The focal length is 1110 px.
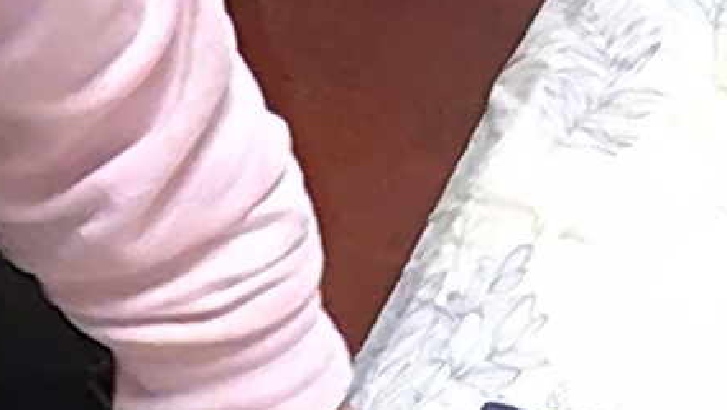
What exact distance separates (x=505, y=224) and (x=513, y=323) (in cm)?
8.8

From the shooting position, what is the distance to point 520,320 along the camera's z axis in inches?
28.19

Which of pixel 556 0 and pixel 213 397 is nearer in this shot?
pixel 213 397

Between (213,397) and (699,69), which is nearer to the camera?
(213,397)

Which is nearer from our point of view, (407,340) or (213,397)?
(213,397)

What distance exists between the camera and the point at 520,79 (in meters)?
0.888

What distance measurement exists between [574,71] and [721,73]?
0.371 ft

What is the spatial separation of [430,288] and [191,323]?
37.1cm

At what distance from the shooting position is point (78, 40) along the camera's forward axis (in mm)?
317

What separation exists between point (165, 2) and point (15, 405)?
12.82 inches

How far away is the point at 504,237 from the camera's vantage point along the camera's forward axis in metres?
0.764

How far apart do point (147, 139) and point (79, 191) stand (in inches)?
1.05

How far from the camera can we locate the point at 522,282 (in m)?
0.734

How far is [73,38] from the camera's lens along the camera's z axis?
0.315 metres

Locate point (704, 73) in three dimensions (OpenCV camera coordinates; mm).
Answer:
(262, -103, 832)

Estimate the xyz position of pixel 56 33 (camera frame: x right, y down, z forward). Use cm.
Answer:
(-7.8, -4.4, 31.3)

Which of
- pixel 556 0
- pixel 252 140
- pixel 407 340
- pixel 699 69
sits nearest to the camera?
pixel 252 140

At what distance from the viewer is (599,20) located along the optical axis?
0.889 m

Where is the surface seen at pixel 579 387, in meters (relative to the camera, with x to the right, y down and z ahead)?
(0.134, 0.114, 0.675)

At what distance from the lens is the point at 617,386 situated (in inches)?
26.42

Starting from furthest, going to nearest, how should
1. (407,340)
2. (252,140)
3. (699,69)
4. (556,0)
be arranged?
(556,0) > (699,69) > (407,340) > (252,140)

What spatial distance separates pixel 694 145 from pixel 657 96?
0.056 m

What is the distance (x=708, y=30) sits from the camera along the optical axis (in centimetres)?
85.5
